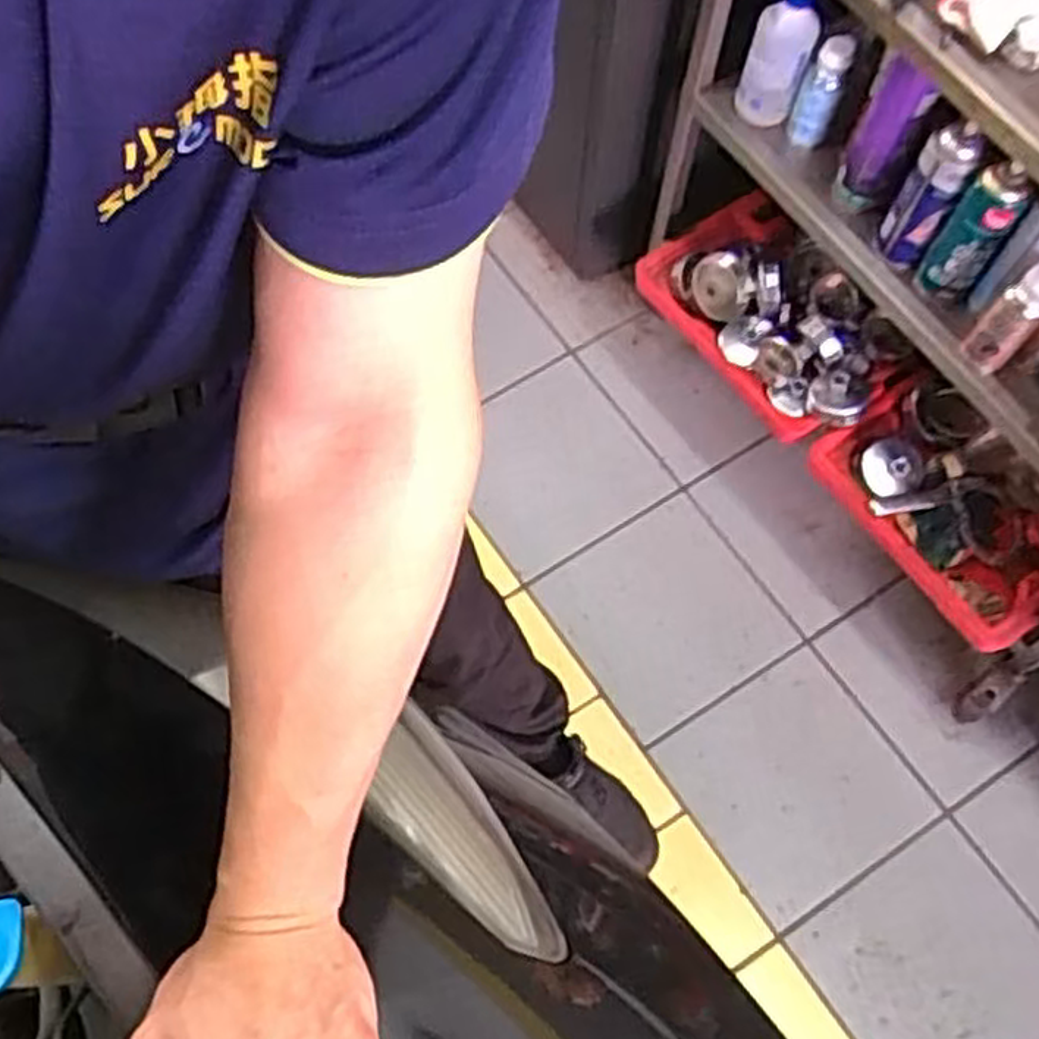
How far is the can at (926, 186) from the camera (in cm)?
116.9
